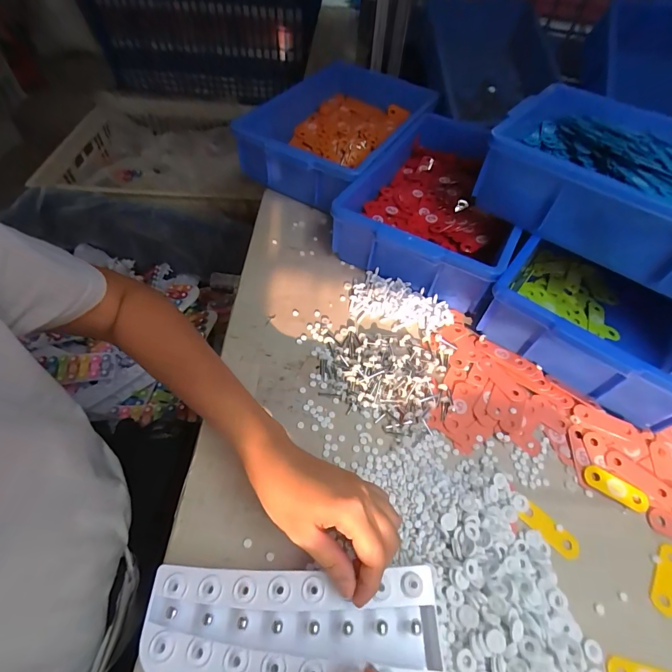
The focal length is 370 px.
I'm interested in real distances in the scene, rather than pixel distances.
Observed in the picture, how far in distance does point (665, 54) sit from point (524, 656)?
979 millimetres

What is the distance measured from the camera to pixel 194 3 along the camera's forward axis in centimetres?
109.2

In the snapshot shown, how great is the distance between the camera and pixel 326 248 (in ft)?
1.897

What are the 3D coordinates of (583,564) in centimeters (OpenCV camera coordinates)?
(23.8, 21.9, 35.4)

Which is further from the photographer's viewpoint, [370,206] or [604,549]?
[370,206]

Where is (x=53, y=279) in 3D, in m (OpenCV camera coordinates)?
(-0.222, -0.045, 0.289)

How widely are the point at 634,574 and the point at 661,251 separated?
336mm

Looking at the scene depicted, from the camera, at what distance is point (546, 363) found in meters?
0.458

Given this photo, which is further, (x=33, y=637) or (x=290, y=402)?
(x=290, y=402)

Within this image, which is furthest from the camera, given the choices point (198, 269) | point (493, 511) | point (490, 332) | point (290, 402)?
point (198, 269)

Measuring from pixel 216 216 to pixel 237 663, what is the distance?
3.210 ft

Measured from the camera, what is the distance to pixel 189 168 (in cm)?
117.7

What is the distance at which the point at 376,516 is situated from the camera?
0.293m

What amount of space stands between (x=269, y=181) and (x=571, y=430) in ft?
1.860

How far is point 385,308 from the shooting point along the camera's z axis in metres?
0.512

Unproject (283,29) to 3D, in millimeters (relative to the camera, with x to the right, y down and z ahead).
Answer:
(-148, -858, 1030)

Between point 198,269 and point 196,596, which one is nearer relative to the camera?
point 196,596

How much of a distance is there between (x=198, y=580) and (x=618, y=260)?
1.824ft

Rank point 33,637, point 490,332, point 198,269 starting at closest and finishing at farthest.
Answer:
point 33,637 → point 490,332 → point 198,269

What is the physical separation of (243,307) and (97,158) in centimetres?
118.0

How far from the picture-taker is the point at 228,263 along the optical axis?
108.5cm

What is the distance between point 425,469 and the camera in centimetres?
39.3

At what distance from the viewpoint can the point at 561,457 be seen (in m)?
0.415
